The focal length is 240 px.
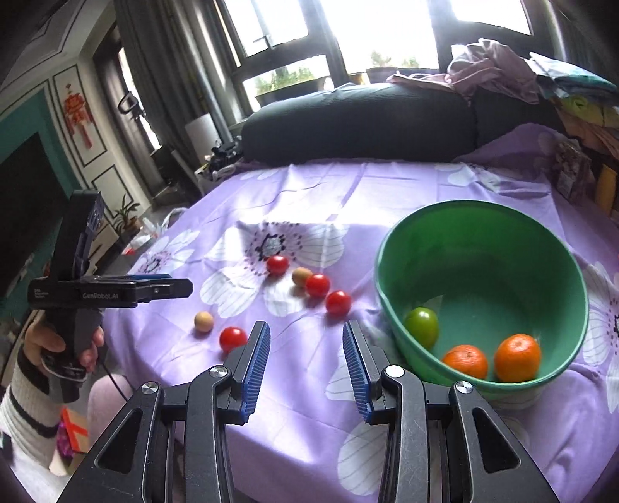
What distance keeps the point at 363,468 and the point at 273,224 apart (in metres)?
0.34

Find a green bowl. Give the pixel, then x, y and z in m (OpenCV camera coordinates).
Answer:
(484, 248), at (0.206, -0.021, 0.224)

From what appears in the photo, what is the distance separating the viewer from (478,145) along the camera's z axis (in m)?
0.43

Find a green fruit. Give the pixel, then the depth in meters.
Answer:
[422, 327], 0.181 meters

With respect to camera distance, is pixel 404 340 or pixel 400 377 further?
pixel 404 340

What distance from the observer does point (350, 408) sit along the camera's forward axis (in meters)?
0.15

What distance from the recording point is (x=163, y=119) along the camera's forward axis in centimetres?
121.8

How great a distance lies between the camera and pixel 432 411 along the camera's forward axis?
6.2cm

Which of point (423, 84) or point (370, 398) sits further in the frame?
point (423, 84)

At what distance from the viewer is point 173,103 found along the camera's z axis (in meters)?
1.12

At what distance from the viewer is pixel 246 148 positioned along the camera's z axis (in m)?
0.77

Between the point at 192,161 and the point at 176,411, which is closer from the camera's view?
the point at 176,411

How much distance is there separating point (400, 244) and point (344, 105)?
53.6 cm

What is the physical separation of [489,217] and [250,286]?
12.48 inches

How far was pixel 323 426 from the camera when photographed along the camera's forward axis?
144mm

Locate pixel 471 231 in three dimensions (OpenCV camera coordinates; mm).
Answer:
(187, -40, 226)

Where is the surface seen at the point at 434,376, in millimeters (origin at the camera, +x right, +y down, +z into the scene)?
(79, 69, 123)

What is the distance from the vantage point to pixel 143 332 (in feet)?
0.89

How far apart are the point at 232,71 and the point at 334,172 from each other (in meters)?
1.28
